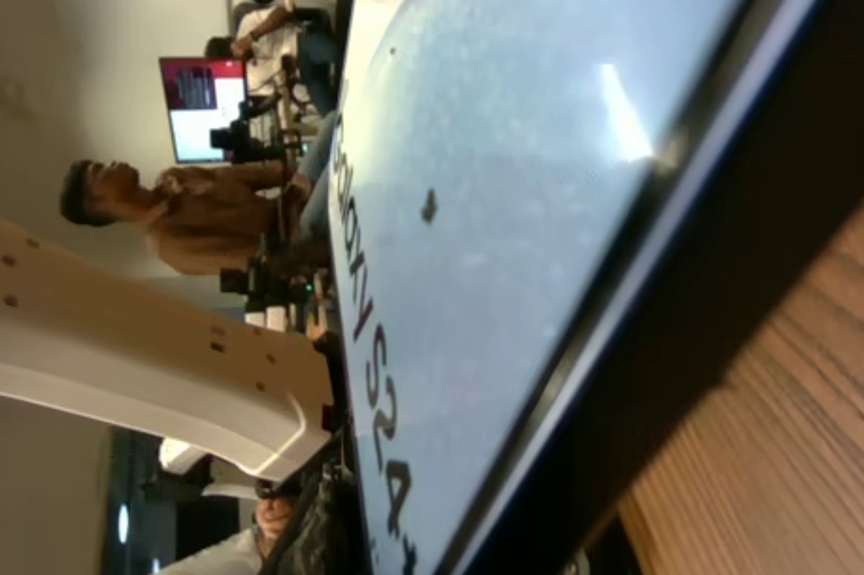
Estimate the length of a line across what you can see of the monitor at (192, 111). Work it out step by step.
Real size ~ 29.0 cm
Opposite edges: (168, 111), (238, 111)
Size in the image = 238 - 168 = 70 px
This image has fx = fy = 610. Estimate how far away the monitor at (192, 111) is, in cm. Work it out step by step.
Depth = focal length * real size / size in the image = 610 * 29.0 / 70 = 252.7 cm
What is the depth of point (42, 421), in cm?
362.2
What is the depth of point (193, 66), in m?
2.42
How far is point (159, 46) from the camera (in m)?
3.33
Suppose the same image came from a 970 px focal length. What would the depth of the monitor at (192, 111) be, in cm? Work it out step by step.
Depth = focal length * real size / size in the image = 970 * 29.0 / 70 = 401.9 cm
